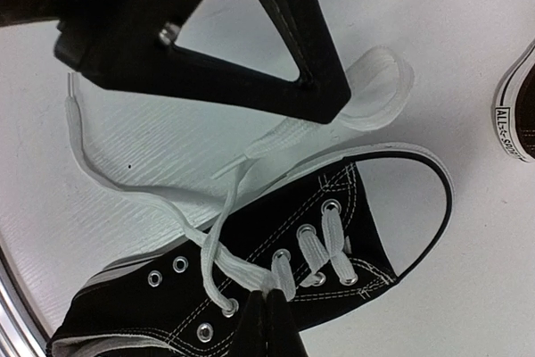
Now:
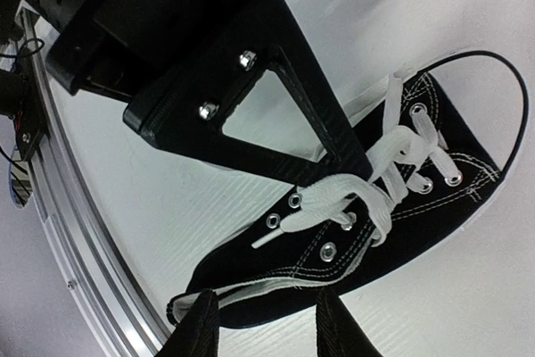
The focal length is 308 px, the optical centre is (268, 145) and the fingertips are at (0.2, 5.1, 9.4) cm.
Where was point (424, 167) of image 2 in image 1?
[322, 268]
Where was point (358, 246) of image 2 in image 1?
[233, 340]
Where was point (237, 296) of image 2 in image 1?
[113, 344]
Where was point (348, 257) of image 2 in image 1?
[223, 346]
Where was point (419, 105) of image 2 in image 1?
[334, 202]
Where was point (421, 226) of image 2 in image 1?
[304, 311]
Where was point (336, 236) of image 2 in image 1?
[215, 319]
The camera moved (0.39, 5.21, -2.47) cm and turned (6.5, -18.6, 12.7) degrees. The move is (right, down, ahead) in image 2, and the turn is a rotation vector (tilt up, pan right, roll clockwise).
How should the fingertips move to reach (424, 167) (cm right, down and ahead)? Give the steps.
Same point in image 1: (322, 268)
Lens distortion: noticeable, but triangulation still works here
Without the rotation = (322, 268) rotated by (-6.5, 18.6, -12.7) degrees = (479, 301)
Shift in y = 301 - 167 = 134 px
Pixels from centre = 301 - 145 = 156 px
Depth = (focal length · move down - pixels from centre · move ahead) / shift = (308 · 5.21 - 156 · (-2.47)) / 134 = (1604.68 - (-385.32)) / 134 = 1990 / 134 = 14.9 cm
Right of the camera ≈ 8.4 cm
Down from the camera ≈ 1.2 cm
Offset = (right, down, depth) - fingertips = (8.4, 1.2, 14.9) - (0.2, 5.1, 9.4) = (8.2, -3.9, 5.5) cm
Would closing now pinch that exact spot? no
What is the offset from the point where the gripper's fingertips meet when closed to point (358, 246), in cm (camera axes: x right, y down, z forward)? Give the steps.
Same point in image 1: (233, 340)
Lens distortion: too large to triangulate
Depth by eye ≈ 13.1 cm
Right of the camera ≈ 4.1 cm
Down from the camera ≈ 4.6 cm
Offset = (right, down, depth) - fingertips = (4.1, 4.6, 13.1) - (0.2, 5.1, 9.4) = (3.9, -0.5, 3.7) cm
Would closing now pinch that exact spot? no
